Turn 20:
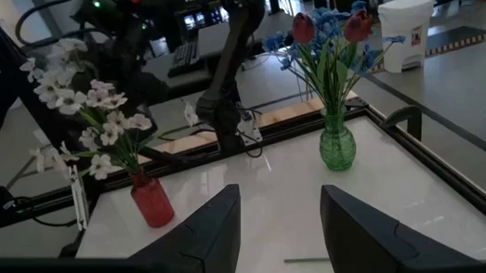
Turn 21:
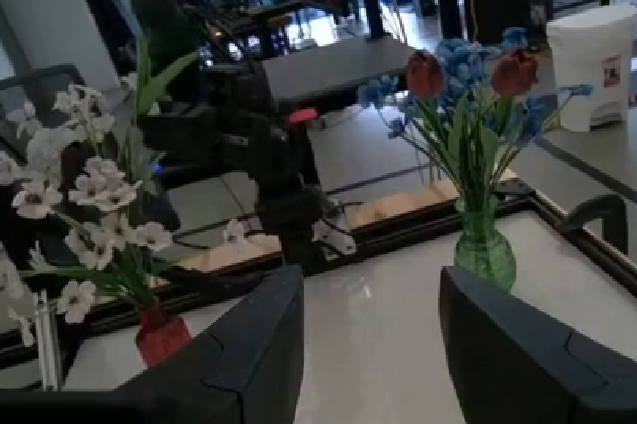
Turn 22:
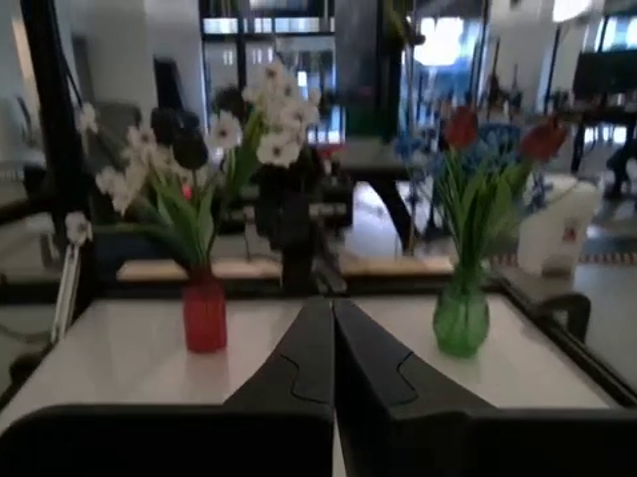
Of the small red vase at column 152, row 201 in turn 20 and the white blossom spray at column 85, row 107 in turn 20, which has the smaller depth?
white blossom spray

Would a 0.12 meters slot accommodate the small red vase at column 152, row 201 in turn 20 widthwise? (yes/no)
Yes

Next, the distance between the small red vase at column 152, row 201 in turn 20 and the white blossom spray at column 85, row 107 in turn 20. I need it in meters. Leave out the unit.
0.226

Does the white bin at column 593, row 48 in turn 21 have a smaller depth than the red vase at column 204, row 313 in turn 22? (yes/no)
No

